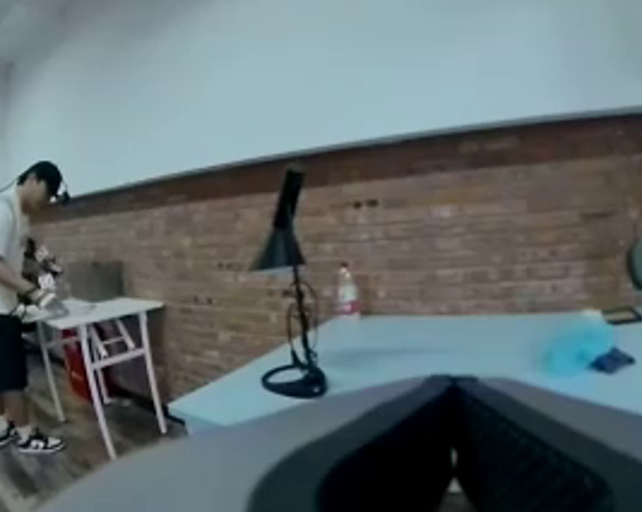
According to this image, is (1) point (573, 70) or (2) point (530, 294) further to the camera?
(2) point (530, 294)

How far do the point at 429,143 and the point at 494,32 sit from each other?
456mm

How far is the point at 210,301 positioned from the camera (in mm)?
1953

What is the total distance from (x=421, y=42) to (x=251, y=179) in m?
0.98

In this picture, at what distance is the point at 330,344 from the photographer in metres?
1.16

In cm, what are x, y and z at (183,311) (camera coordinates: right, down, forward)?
(-76.2, 30.8, 208.8)

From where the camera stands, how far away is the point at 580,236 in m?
0.99

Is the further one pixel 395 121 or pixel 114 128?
pixel 114 128

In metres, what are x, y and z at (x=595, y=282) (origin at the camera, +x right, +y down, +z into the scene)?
(0.893, 0.115, 0.979)

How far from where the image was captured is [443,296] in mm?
1280

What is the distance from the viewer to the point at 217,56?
1.59 m

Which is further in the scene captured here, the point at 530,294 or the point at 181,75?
the point at 181,75

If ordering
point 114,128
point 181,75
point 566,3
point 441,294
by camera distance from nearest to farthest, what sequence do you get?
point 566,3 → point 441,294 → point 181,75 → point 114,128

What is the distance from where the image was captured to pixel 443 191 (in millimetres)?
1231

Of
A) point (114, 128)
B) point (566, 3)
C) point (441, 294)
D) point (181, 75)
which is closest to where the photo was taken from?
point (566, 3)

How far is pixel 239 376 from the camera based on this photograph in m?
1.01

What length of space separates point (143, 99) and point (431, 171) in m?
1.64

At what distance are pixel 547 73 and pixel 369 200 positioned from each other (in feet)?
2.62

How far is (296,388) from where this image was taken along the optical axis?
0.86m

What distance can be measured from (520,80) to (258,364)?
1173 mm

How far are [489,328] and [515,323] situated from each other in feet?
0.30

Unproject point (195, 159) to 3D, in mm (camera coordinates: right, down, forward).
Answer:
(-593, -430, 1702)

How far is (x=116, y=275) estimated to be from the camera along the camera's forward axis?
241.3cm
